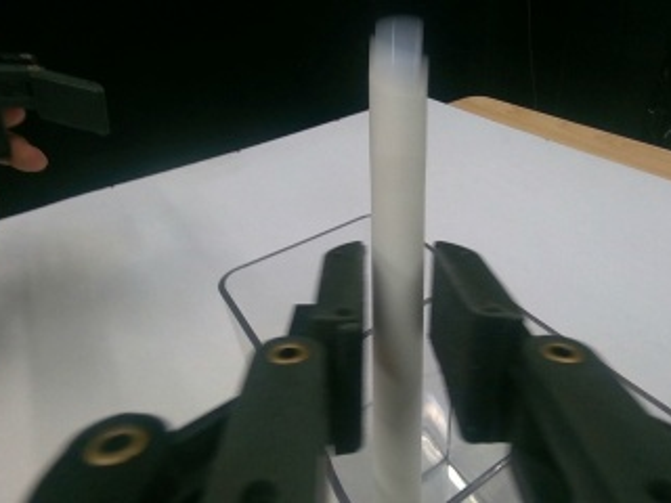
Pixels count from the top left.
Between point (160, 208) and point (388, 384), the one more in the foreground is point (388, 384).
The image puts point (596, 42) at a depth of 141.3 cm.
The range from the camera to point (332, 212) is 37.2 cm.
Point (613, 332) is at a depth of 23.8 cm.
